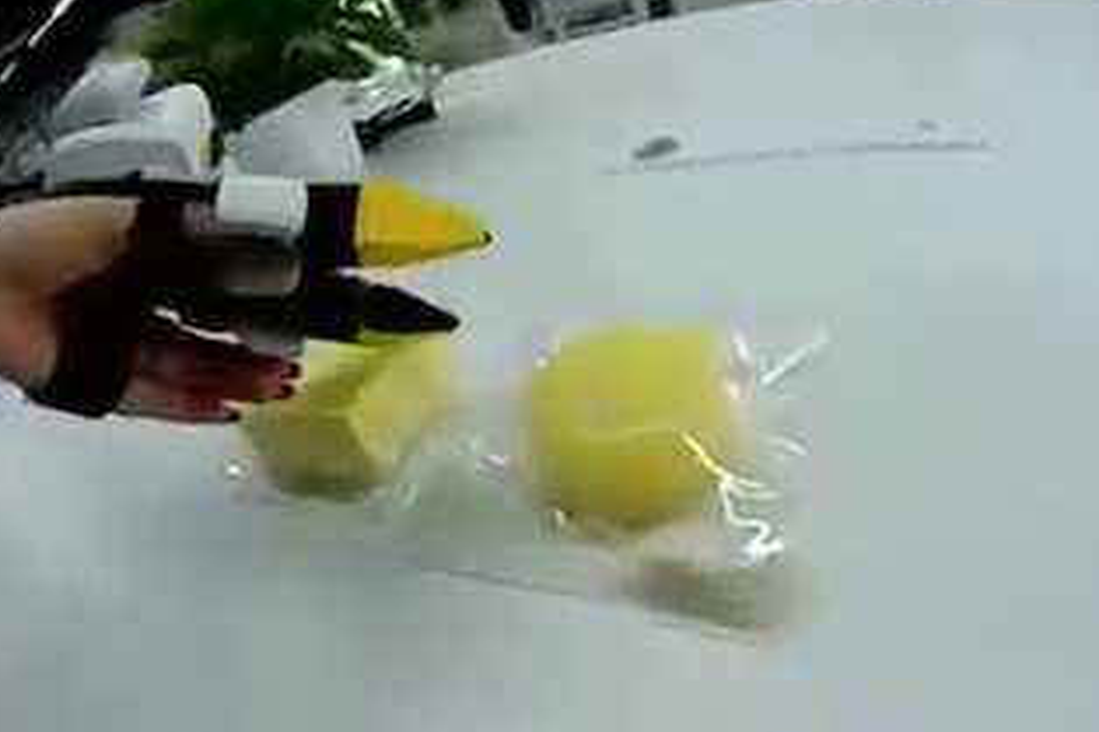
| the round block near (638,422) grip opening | 3.1 inches |
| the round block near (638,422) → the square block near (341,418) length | 5.7 inches |
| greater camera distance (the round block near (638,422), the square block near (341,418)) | The square block |
